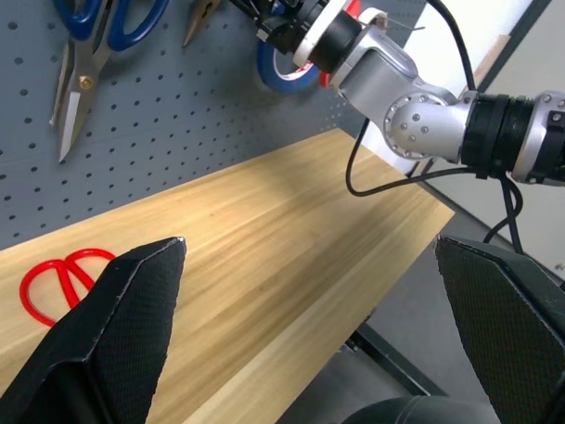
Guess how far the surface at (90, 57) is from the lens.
Somewhere near 25.5 centimeters.
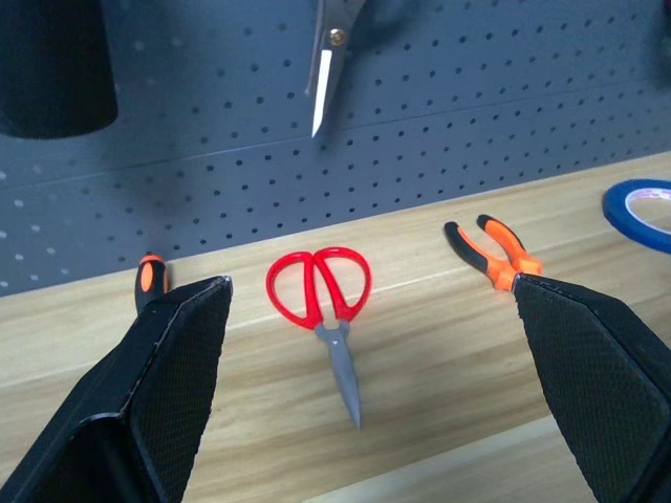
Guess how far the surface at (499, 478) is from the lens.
Somewhere near 23.6 centimeters.
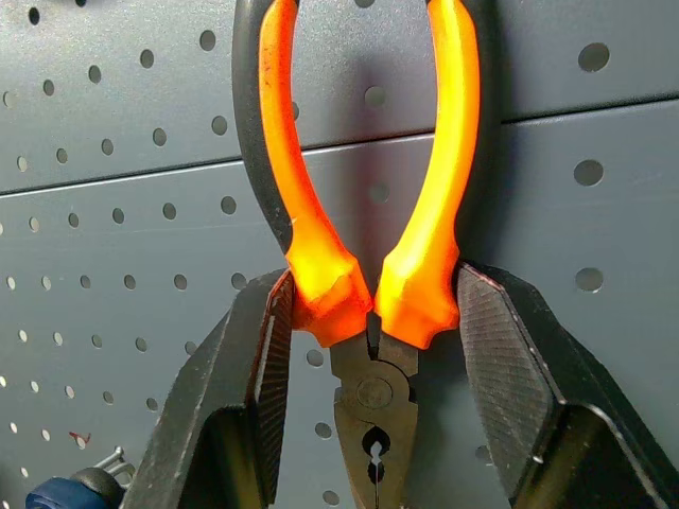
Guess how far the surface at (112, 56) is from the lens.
Somewhere near 13.8 centimeters.
